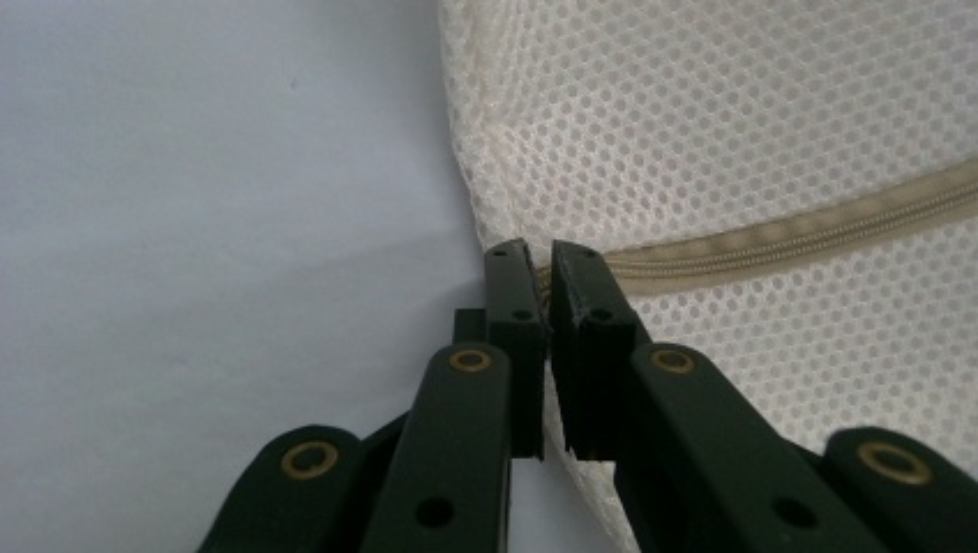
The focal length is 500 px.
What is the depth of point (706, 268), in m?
0.149
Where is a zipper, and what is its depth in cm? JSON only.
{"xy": [810, 231], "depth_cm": 15.8}
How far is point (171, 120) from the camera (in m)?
0.121
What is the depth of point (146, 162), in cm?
11.9
